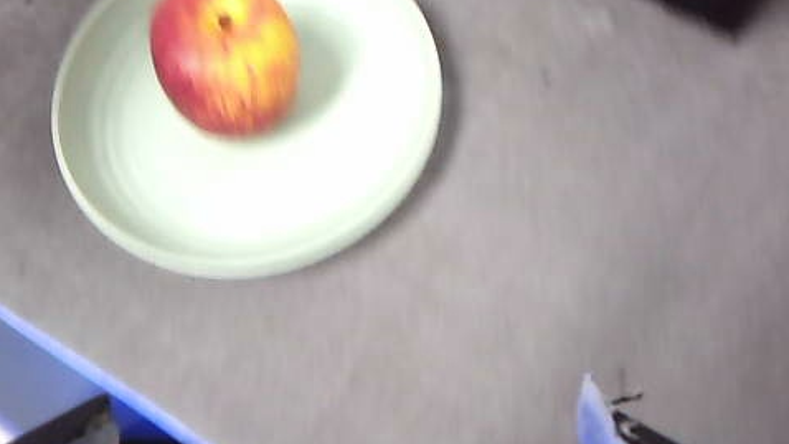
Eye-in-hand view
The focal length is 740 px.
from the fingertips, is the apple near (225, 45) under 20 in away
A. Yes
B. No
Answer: A.
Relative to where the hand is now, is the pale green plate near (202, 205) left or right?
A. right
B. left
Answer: B.
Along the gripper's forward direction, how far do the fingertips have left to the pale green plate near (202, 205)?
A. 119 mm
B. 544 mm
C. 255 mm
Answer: C.
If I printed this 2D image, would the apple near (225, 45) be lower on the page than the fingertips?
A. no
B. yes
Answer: A.
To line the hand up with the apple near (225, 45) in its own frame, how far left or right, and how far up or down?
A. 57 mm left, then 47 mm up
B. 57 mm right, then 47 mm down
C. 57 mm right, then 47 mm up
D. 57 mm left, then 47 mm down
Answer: A.
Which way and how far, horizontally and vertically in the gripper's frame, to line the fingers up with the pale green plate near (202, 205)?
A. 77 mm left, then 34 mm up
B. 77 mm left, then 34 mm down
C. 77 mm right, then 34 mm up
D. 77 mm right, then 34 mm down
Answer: B.
